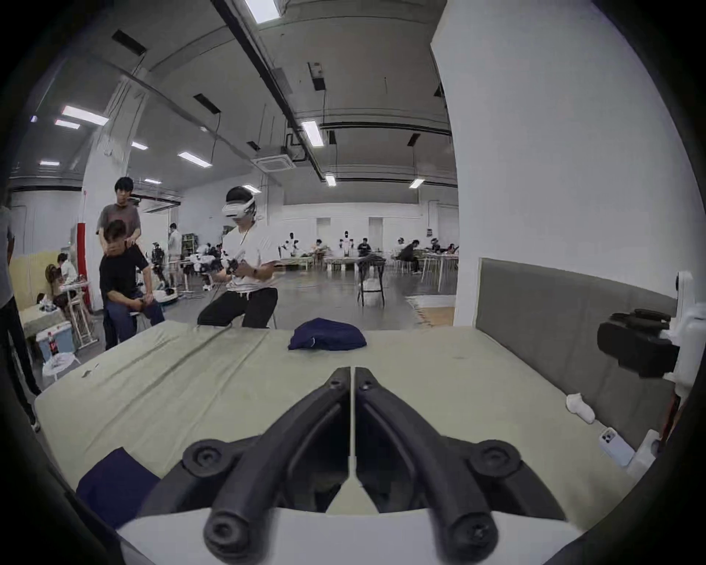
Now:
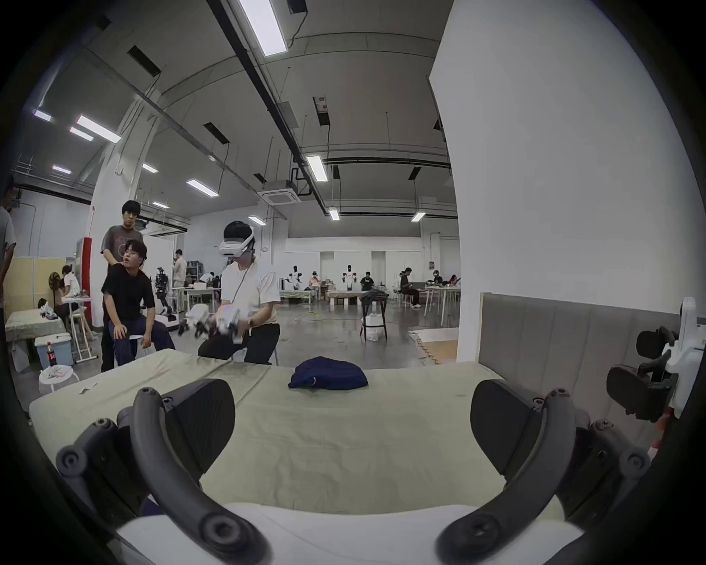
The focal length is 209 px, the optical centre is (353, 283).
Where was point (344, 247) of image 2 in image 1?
[341, 213]
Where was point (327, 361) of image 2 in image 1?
[326, 322]
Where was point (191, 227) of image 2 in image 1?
[185, 200]
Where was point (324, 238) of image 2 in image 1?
[320, 204]
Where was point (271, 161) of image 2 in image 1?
[265, 128]
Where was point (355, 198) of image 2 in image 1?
[352, 163]
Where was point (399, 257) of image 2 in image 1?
[397, 224]
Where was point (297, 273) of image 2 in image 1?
[293, 240]
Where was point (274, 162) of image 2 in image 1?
[267, 129]
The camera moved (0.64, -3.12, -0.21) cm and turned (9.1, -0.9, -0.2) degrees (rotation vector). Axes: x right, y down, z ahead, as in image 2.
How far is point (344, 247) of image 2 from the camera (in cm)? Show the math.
Match in image 1: (341, 213)
Lens distortion: small
Corrected for the turn = (341, 213) rotated by (-9.1, 0.9, 0.2) degrees = (345, 248)
Disparity in x = 345 - 344 = 1 px, too small to triangulate
Depth ≈ 909.5 cm
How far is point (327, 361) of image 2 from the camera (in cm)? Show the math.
Match in image 1: (326, 322)
Lens distortion: small
Corrected for the turn = (326, 322) rotated by (-9.1, 0.9, 0.2) degrees = (328, 357)
Disparity in y = 357 - 361 = -4 px, too small to triangulate
Depth ≈ 95.4 cm
